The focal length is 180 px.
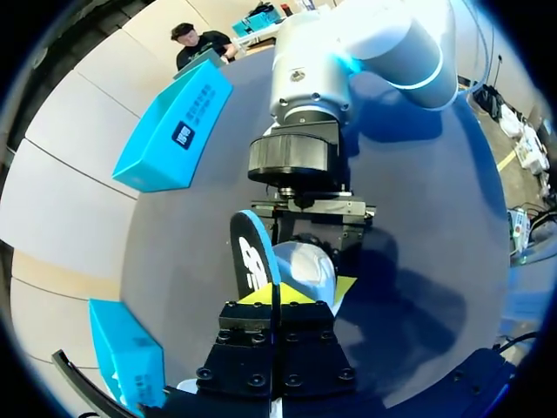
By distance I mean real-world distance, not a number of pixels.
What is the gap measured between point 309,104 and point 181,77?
56.4 cm

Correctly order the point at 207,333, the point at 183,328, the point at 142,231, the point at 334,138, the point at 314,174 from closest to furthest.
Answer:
the point at 314,174, the point at 334,138, the point at 207,333, the point at 183,328, the point at 142,231

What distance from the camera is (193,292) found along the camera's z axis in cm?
29.8

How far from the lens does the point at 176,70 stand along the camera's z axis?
1564mm

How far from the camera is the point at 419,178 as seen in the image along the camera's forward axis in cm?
20.2

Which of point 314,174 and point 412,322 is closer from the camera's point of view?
point 314,174

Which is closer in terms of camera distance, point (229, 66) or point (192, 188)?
point (192, 188)

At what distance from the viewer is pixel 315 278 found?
0.422ft

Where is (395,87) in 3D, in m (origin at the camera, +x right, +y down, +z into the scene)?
(0.147, -0.156, 0.152)

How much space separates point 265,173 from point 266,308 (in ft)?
0.276

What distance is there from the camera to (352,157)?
25.5 centimetres

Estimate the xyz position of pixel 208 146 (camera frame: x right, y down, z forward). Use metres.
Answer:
(-0.171, -0.166, 0.416)

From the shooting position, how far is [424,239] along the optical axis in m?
0.180

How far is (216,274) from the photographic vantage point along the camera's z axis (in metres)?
0.290

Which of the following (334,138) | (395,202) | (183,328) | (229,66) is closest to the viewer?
(334,138)

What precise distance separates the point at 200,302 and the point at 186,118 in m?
0.400

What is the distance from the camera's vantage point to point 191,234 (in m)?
0.342

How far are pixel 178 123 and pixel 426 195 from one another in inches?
19.24

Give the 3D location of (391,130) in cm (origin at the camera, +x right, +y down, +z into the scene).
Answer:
(18.8, -13.7, 23.9)

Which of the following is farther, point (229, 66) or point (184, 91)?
point (229, 66)

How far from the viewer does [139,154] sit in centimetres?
48.6

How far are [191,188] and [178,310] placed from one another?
271mm

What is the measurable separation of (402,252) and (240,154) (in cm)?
33.0
